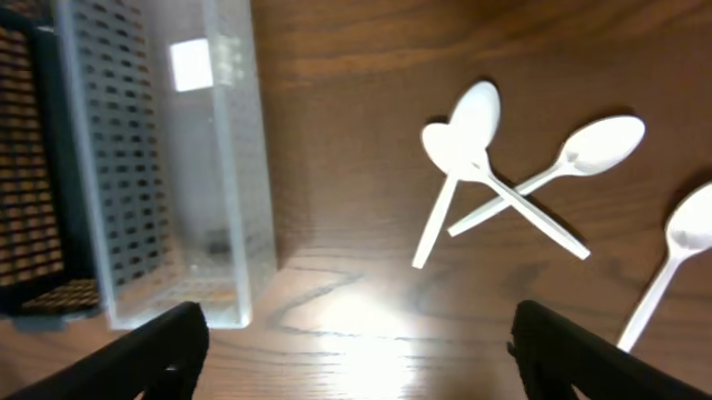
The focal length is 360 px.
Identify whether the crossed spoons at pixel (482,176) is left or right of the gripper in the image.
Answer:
I'm going with right.
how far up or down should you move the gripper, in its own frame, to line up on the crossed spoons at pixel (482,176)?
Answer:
Move 1.6 in down.
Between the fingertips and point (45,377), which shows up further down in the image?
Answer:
Point (45,377) is further down in the image.
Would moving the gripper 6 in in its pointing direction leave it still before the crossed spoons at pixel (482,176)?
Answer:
Yes
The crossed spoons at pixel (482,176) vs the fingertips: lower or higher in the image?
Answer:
The crossed spoons at pixel (482,176) is higher in the image.
